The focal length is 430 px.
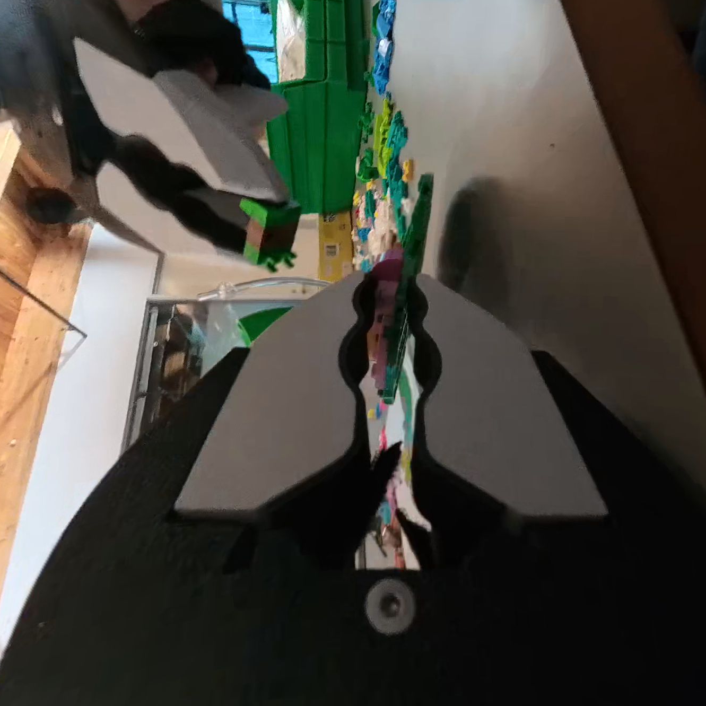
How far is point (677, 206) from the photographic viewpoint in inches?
3.07

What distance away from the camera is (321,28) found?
0.493m

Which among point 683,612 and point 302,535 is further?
point 302,535

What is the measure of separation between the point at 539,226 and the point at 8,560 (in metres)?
4.602

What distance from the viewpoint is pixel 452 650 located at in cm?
4.9

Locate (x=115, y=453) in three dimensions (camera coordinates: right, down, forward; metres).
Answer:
(-1.993, 0.818, 3.925)

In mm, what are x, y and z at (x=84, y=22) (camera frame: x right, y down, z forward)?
(-92, -114, 143)

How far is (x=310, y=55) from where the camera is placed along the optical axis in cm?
48.0

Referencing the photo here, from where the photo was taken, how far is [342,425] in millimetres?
79

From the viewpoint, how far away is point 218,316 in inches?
177.29

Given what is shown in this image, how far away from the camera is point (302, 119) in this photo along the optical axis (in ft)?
1.746

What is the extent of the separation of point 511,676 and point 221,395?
63mm

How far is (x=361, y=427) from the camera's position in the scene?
7.8cm

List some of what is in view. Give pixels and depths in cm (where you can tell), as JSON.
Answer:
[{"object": "grey table", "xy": [495, 65], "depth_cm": 14.0}, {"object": "small green-and-brown brick block", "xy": [270, 236], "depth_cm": 15.1}, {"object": "green brick model", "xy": [409, 269]}]

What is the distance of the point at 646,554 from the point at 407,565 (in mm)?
277
